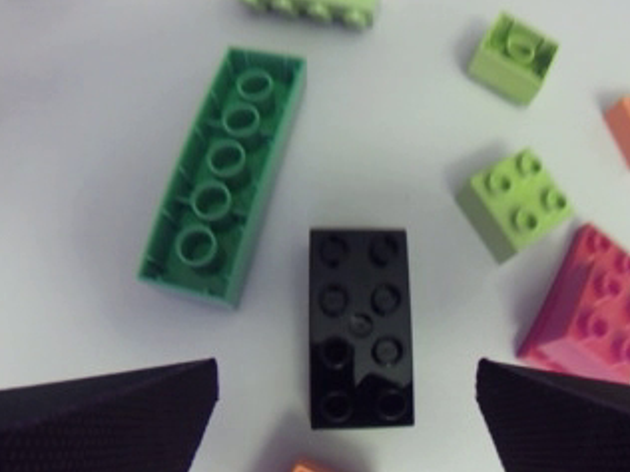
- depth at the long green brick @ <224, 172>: 14.8 centimetres
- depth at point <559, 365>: 13.7 centimetres
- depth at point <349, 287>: 13.7 centimetres
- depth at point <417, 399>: 14.5 centimetres
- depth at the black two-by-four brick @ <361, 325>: 13.4 centimetres
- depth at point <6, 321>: 15.2 centimetres
